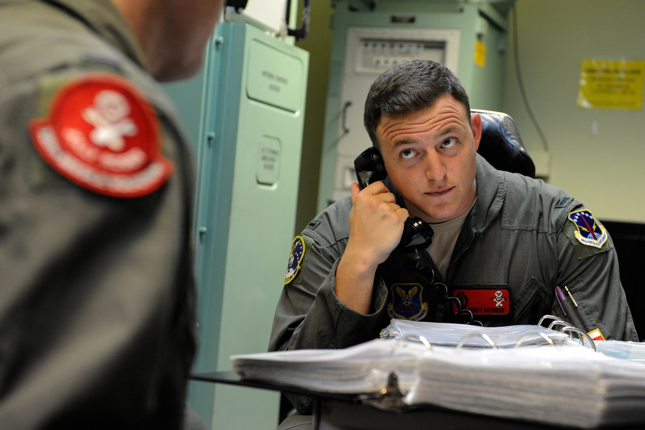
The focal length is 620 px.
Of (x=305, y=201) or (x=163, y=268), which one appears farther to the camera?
(x=305, y=201)

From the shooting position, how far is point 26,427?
345mm

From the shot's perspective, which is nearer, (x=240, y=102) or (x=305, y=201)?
(x=240, y=102)

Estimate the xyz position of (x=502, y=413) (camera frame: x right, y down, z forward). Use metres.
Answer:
(0.17, 0.18, 0.57)

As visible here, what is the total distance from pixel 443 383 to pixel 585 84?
120 inches

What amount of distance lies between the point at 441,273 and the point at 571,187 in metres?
2.17

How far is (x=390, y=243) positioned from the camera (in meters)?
1.22

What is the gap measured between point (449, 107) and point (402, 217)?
27 cm

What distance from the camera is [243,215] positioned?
2.29 meters

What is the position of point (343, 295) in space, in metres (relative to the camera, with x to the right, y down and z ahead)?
(0.04, 0.15, 1.17)

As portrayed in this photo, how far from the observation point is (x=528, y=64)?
3.33 meters

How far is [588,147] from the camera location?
10.6ft

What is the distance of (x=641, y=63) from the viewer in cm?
314

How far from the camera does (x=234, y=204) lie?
2.23 meters

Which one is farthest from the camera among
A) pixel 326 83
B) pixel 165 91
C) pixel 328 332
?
pixel 326 83

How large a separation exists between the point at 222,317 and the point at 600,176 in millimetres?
2110

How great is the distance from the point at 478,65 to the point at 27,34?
275 cm

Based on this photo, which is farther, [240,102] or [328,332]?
[240,102]

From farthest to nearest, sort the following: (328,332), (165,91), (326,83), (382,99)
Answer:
(326,83) > (165,91) > (382,99) > (328,332)

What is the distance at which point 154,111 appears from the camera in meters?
0.40

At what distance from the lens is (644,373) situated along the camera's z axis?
645 millimetres

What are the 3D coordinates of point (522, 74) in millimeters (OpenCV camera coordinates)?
(1079, -757, 3342)

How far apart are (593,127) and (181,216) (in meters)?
3.22
